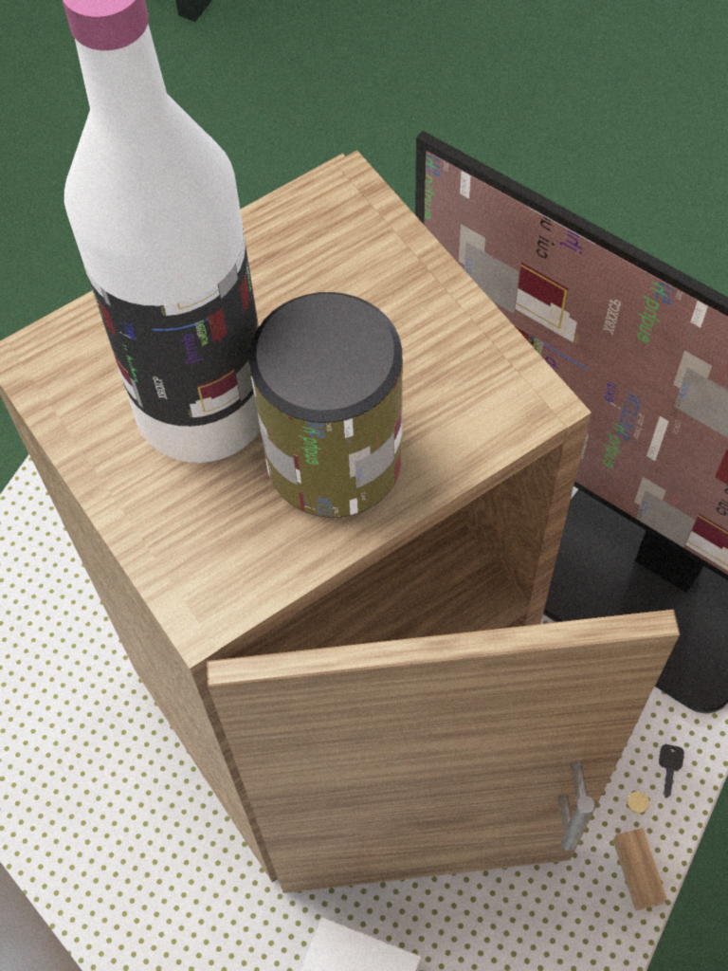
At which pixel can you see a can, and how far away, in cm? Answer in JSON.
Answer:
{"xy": [329, 402], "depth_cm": 65.7}

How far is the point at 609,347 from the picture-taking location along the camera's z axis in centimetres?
103.6

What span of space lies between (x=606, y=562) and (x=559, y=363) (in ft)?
0.882

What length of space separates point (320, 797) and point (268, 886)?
11.54 inches

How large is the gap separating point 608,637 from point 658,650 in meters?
0.037

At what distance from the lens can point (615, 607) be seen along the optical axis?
1.275 meters

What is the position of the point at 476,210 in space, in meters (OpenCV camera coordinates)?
(0.081, -0.198, 1.010)

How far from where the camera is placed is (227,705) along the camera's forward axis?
740mm

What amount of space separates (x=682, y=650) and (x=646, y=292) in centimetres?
41.8

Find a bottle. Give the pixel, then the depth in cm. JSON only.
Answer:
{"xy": [161, 243], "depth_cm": 60.1}

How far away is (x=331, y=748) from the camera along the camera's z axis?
2.711ft

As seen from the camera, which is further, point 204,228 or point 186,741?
point 186,741

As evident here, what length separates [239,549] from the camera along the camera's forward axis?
29.32 inches

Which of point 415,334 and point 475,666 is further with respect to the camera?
point 415,334

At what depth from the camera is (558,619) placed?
127.2 centimetres

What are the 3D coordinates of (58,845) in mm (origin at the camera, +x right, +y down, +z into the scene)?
(-261, 307, 1197)

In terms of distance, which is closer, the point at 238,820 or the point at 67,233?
the point at 238,820

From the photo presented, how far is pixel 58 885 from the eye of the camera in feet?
3.875

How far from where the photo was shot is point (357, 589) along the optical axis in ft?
3.303
